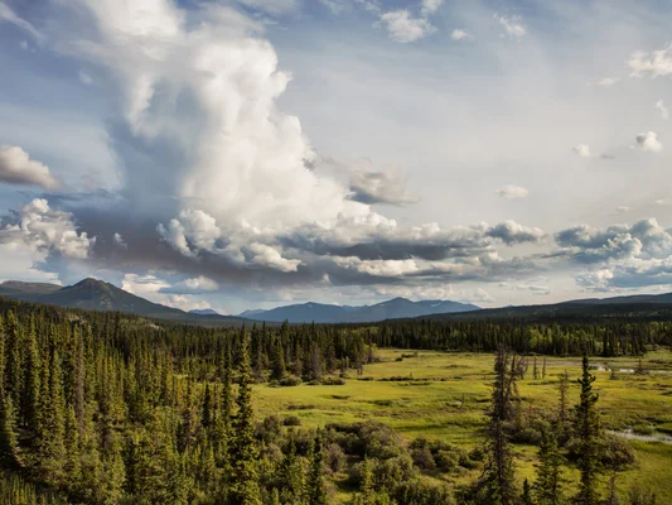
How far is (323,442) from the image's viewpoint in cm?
5932

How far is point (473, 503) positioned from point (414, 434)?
26.7 metres

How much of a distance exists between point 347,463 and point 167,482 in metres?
20.7

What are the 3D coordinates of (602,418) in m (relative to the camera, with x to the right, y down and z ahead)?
(41.22, 25.84, 73.64)

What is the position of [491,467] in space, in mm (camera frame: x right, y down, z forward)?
(12054, 16810, 36695)

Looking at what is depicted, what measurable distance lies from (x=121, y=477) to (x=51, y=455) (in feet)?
54.5

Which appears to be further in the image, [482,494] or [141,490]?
[141,490]

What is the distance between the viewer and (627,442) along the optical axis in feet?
190

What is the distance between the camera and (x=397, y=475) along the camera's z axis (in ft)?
159

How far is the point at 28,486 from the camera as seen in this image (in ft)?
173

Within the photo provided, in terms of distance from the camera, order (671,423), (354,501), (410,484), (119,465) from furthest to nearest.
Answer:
(671,423), (119,465), (410,484), (354,501)

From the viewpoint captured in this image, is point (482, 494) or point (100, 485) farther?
point (100, 485)

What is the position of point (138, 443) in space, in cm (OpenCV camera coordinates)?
(-2456, 2374, 5690)

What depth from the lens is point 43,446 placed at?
62770 millimetres

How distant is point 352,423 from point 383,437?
10.3m

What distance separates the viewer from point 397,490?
148 ft

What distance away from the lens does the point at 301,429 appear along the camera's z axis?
6709 cm

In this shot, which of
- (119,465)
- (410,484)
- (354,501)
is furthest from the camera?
(119,465)

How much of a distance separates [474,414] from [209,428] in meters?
43.9

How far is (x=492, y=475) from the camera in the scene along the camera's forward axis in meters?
36.1

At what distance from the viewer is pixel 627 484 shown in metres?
48.0

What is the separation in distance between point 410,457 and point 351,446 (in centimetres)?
967

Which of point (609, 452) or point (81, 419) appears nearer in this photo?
point (609, 452)
